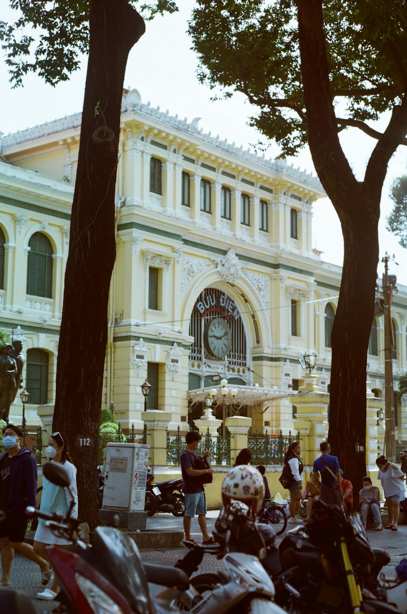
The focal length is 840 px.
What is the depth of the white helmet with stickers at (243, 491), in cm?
498.4
